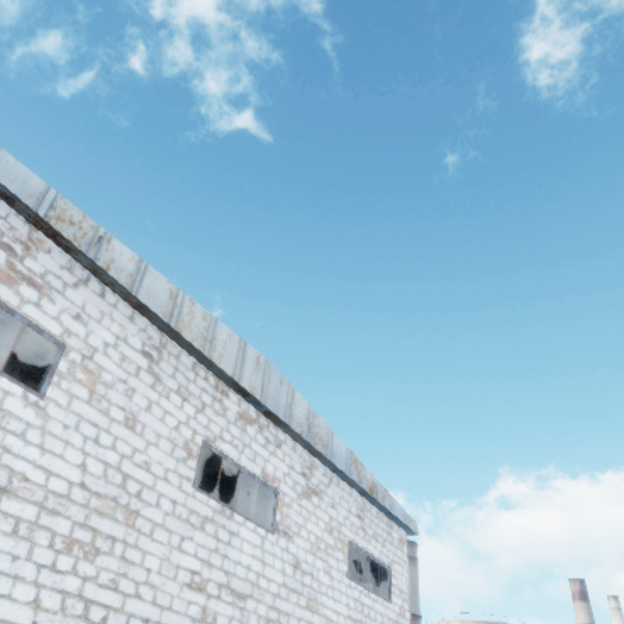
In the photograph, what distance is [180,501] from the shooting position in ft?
32.4

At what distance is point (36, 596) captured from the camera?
23.0 ft

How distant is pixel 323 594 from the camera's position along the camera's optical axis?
42.9 feet

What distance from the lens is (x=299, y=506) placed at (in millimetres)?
13313

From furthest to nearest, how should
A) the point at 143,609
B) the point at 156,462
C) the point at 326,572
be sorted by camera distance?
the point at 326,572 → the point at 156,462 → the point at 143,609

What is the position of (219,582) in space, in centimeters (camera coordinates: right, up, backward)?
(-180, -527, -1012)

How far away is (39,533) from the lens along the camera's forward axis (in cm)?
732

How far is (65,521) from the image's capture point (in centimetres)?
771

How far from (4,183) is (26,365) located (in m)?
6.17

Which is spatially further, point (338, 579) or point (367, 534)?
point (367, 534)

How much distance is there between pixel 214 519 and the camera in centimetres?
1051

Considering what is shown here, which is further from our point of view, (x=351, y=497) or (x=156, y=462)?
(x=351, y=497)

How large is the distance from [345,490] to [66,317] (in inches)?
390

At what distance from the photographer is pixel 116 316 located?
984cm

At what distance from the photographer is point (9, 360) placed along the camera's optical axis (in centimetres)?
1256

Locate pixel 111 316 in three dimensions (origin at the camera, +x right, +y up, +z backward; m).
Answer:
(-3.70, -0.11, -9.73)

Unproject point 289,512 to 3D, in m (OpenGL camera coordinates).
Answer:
(-0.58, -4.90, -12.84)

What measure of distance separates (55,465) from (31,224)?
395cm

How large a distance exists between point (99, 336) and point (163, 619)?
4959mm

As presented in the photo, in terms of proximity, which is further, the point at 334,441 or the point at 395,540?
the point at 395,540

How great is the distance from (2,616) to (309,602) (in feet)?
25.3

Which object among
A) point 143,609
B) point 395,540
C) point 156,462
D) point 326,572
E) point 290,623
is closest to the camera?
point 143,609

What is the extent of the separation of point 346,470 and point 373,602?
3855 mm
